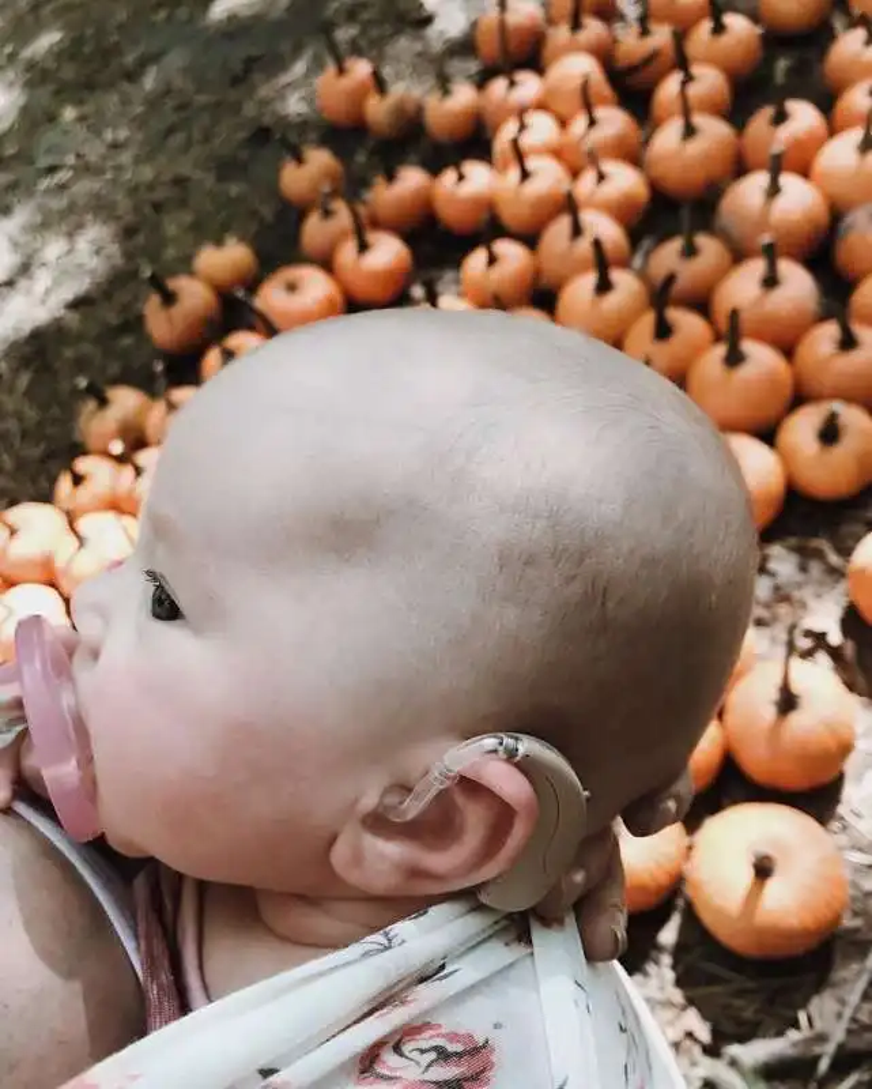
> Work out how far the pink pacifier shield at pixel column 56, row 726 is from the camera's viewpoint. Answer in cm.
approx. 40.3 cm
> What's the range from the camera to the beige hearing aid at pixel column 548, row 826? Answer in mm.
approx. 382 mm
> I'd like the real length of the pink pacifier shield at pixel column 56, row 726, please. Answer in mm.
approx. 48 mm
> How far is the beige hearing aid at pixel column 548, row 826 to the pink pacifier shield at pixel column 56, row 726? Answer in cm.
approx. 10.5 cm
